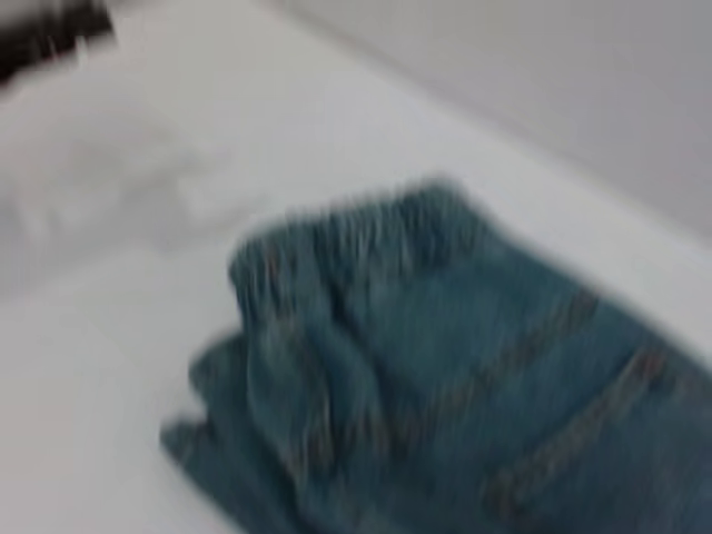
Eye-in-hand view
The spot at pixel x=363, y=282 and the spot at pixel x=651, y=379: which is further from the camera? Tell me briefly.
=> the spot at pixel x=363, y=282
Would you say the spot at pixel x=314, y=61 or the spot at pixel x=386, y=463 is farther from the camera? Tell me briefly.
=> the spot at pixel x=314, y=61
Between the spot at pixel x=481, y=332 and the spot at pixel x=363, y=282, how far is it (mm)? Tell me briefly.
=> About 78 mm apart.
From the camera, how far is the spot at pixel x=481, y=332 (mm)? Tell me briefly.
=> 383 mm from the camera.
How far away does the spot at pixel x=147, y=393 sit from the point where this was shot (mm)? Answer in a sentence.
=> I'd say 401 mm.
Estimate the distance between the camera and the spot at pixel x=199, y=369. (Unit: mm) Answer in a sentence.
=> That's 367 mm.
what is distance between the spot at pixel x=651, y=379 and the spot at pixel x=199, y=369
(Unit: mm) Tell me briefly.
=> Around 239 mm.
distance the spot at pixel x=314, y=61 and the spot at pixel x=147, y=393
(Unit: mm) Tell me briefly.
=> Looks like 395 mm.
